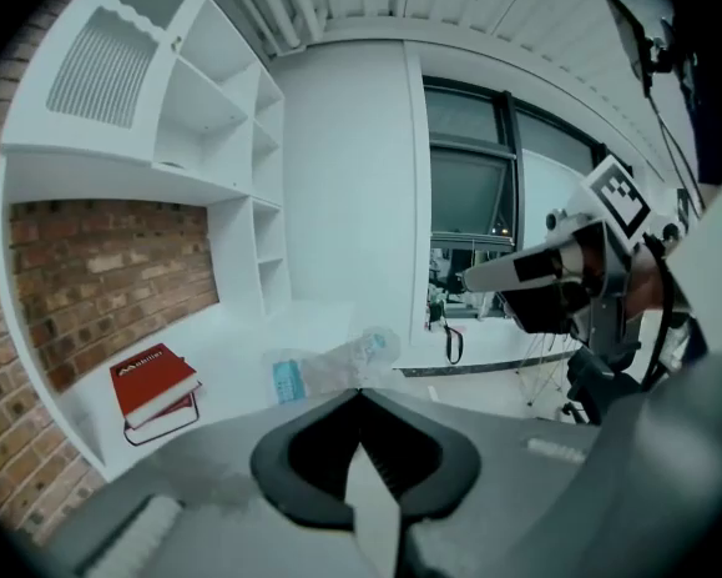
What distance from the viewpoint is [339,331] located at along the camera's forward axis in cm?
65.5

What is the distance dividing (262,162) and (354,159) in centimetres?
56.1

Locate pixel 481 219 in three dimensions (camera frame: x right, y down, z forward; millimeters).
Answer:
(1067, -617, 1457)

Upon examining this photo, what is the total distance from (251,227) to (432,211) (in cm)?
135.0

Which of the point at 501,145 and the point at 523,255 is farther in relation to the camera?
the point at 501,145

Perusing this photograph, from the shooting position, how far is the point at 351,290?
126.3 centimetres

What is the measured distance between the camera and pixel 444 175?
1361mm

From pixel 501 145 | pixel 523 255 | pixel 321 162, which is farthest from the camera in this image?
pixel 501 145

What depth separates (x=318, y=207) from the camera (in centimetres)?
112.8

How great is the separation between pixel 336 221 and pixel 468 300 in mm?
1368

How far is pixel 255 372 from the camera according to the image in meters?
0.416

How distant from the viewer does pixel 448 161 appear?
1327 mm

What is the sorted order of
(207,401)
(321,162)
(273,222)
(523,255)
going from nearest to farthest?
1. (523,255)
2. (207,401)
3. (273,222)
4. (321,162)

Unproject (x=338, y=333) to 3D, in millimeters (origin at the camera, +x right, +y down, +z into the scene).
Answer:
(-77, 156, 638)

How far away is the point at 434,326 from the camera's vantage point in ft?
4.532

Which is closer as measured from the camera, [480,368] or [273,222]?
[273,222]

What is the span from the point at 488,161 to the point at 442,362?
1.776 meters

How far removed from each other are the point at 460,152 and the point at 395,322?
1517mm

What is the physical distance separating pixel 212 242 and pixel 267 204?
286 millimetres

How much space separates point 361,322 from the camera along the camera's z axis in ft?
4.346

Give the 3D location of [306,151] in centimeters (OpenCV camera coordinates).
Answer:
(-34.5, -89.0, 103.2)

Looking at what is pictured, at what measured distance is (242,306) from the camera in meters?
0.704

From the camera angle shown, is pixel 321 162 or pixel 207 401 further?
pixel 321 162
